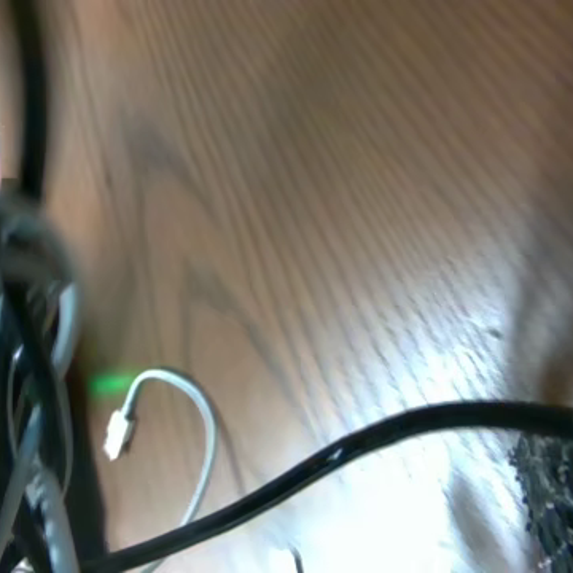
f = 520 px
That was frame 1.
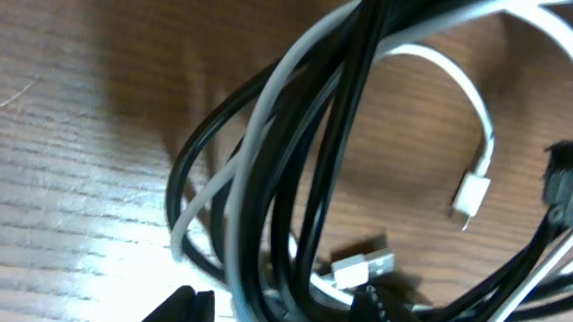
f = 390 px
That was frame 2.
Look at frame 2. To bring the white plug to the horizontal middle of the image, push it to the left.
